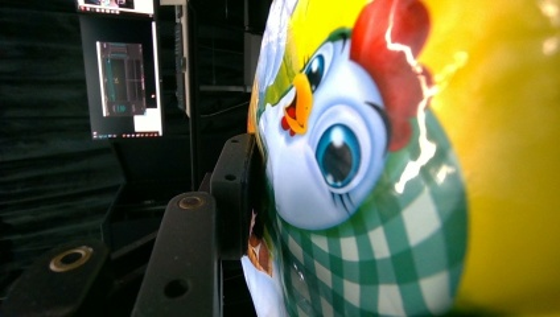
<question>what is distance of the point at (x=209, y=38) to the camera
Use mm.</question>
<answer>Somewhere near 1937mm.</answer>
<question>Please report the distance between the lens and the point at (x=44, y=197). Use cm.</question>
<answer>Roughly 189.4cm.</answer>
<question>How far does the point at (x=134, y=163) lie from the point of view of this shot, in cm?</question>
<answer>Roughly 178.7cm.</answer>
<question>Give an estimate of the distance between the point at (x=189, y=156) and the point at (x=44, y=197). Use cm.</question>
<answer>About 102.0cm apart.</answer>
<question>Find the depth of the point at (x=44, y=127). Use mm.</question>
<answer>Roughly 1835mm.</answer>
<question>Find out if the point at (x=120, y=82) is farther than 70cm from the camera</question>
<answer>yep</answer>
